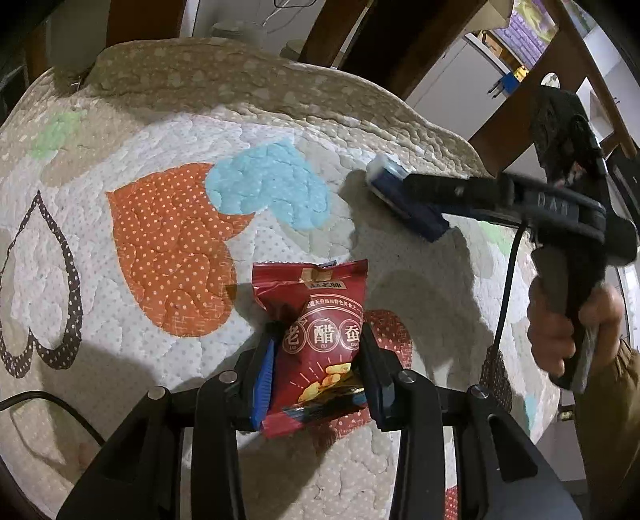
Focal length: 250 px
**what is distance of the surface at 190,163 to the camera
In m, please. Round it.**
Roughly 0.15m.

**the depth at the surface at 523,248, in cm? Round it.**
It's roughly 31cm from the lens.

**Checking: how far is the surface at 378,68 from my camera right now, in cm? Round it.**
I'd estimate 19cm.

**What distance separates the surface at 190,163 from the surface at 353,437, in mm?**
That's roughly 207mm.

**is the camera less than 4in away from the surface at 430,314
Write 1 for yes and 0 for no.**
0

